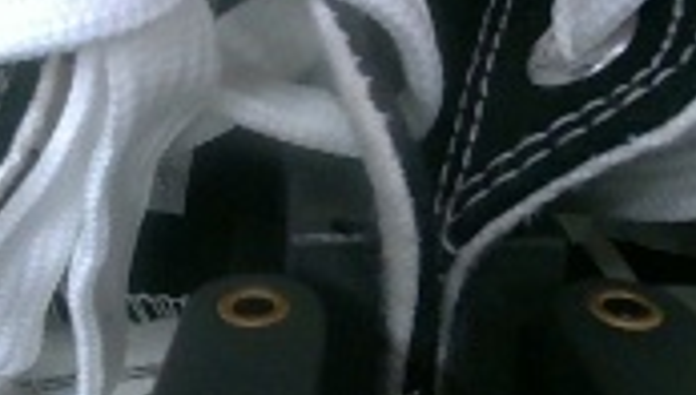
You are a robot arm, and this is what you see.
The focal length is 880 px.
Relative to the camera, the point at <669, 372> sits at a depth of 6.7 centimetres.
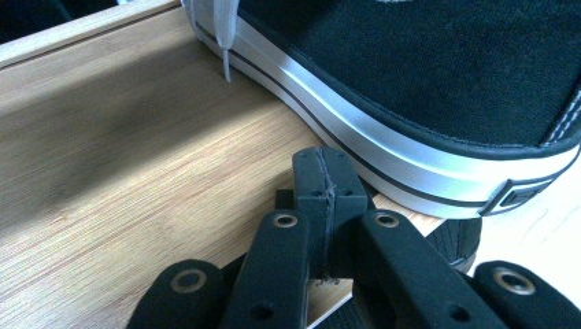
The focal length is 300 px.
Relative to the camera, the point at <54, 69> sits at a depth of 17.1 centimetres.
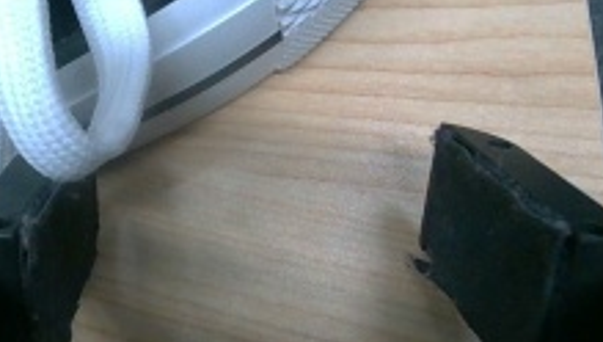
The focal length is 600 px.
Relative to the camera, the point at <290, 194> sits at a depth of 14.5 centimetres.
